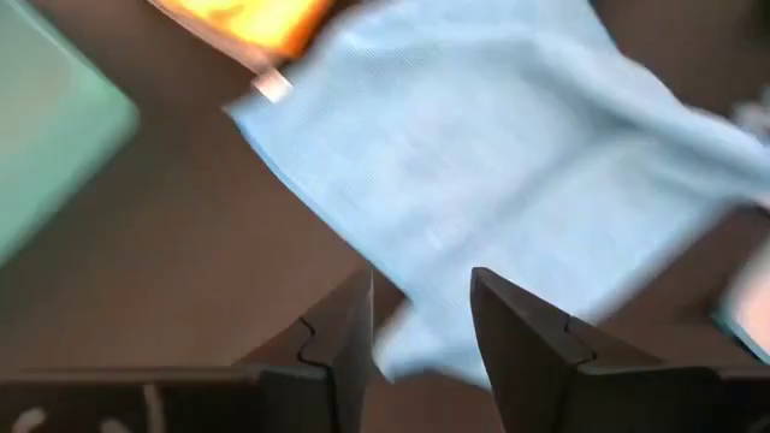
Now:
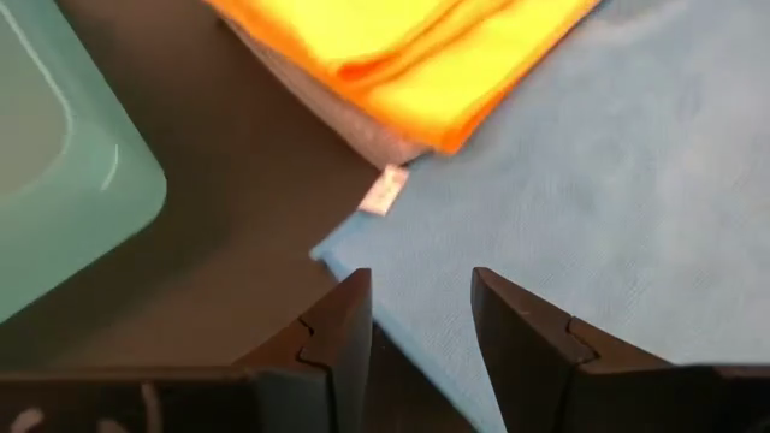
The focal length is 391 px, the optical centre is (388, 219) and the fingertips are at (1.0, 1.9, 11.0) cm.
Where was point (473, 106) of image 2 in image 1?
[298, 22]
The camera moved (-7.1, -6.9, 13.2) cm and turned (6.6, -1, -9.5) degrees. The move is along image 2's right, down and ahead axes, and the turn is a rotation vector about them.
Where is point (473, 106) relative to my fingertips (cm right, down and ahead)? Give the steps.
Match in image 1: (298, 22)
Lens distortion: small
Corrected for the turn = (298, 22) rotated by (-6.6, 1, 9.5) degrees = (338, 65)
Shift in x = 338 - 473 = -135 px
Pixels from centre = 338 - 388 = -50 px
Depth = (focal length * move right - pixels from centre * move ahead) / shift = (391 * (-7.1) - (-50) * 13.2) / (-135) = (-2776.1 - (-660)) / (-135) = -2116.1 / (-135) = 15.7 cm
Right of the camera = (x - centre x) * depth / focal length = (473 - 388) * 15.7 / 391 = 3.4 cm
Down from the camera = (y - centre y) * depth / focal length = (106 - 219) * 15.7 / 391 = -4.5 cm
From the fingertips = (right, down, depth) - fingertips = (3.4, -4.5, 15.7) - (1.0, 1.9, 11.0) = (2.4, -6.4, 4.7) cm
Would the fingertips close on that exact spot? no
